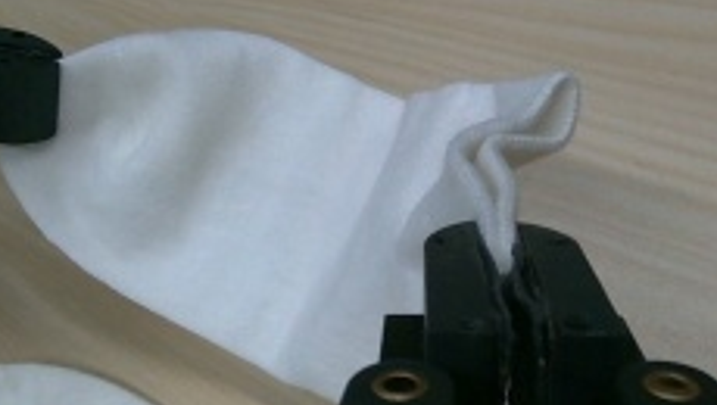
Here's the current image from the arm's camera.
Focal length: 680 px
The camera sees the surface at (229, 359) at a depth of 192 millimetres.
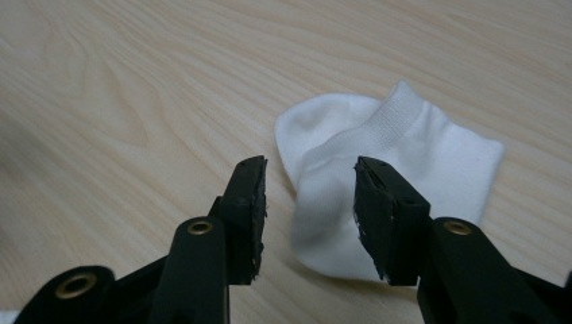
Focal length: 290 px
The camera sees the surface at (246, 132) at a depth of 159 millimetres.
